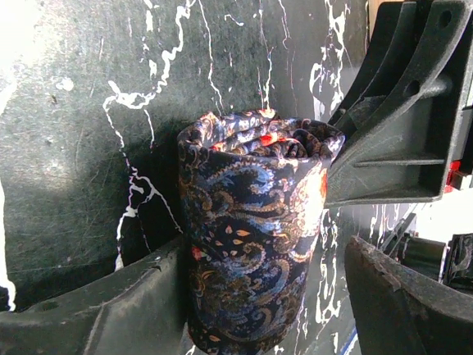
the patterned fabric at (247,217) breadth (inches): 1.7
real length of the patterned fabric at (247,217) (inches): 3.9
